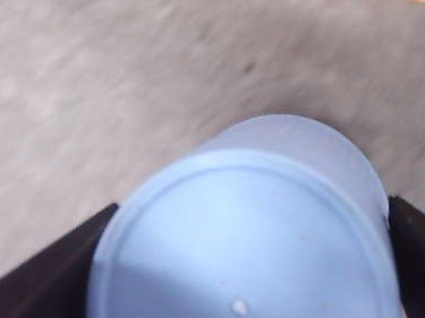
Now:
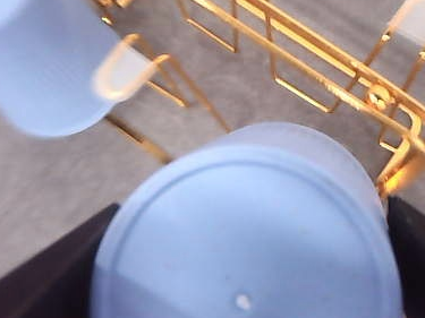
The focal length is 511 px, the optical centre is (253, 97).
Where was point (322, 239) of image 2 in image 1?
moved
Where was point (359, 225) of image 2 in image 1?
moved
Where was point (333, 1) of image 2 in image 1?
out of view
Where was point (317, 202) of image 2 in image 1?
moved
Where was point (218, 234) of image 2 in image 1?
moved
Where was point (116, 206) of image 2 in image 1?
on the gripper
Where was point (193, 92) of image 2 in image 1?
out of view
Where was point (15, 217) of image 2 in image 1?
out of view
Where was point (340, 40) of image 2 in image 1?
out of view
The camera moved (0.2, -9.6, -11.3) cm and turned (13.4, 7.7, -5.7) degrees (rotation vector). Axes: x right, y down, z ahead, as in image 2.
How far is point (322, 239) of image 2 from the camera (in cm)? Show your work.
Match in image 1: it moved, so can't triangulate
Depth ≈ 8.8 cm
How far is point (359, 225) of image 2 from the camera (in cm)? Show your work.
Match in image 1: it moved, so can't triangulate
Depth ≈ 8.7 cm
